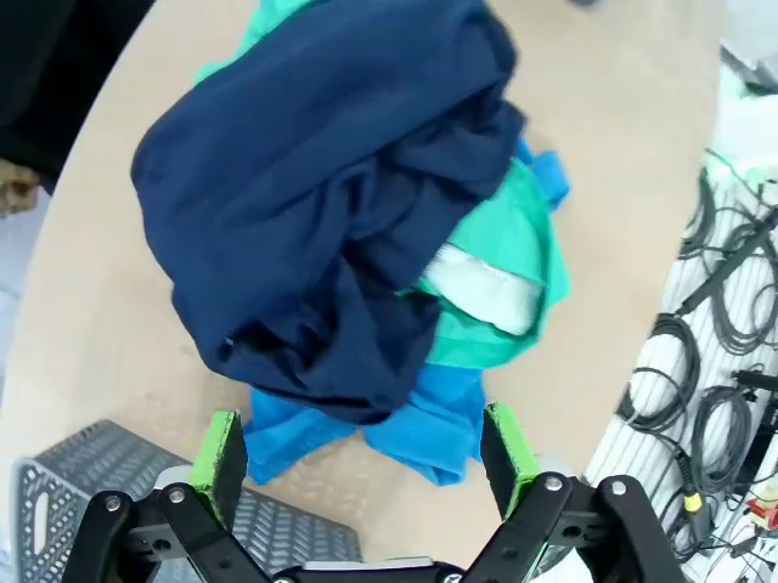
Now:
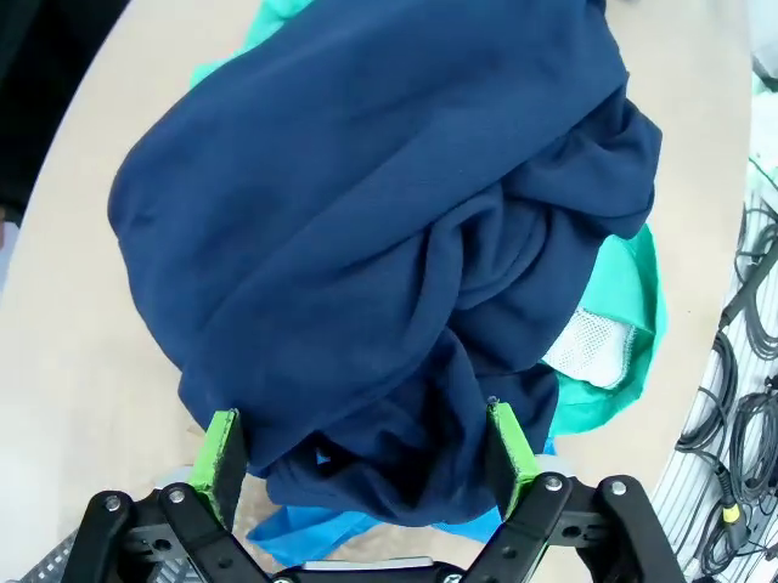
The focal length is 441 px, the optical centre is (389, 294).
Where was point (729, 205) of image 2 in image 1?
[678, 196]
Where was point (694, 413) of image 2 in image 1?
[654, 396]
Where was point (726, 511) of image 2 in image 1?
[687, 500]
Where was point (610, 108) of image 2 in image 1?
[483, 103]
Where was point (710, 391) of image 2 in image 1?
[671, 378]
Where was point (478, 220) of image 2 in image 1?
[359, 180]
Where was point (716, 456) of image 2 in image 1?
[677, 441]
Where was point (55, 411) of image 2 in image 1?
[73, 335]
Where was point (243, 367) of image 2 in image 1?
[210, 269]
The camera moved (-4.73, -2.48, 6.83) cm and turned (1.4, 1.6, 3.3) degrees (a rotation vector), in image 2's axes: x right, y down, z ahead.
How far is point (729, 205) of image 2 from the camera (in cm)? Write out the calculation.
Match in image 1: (678, 196)
Lens distortion: too large to triangulate
Estimated depth ≈ 34.4 cm
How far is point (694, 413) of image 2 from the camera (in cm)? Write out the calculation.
Match in image 1: (654, 396)
Lens distortion: too large to triangulate
Estimated depth ≈ 51.4 cm
